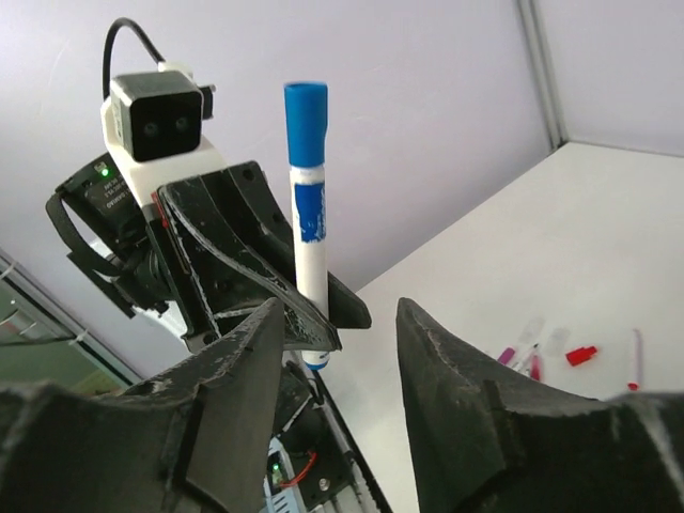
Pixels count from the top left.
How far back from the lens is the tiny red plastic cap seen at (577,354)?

20 inches.

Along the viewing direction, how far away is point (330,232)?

33 inches.

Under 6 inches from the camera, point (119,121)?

No.

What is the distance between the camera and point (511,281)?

26 inches.

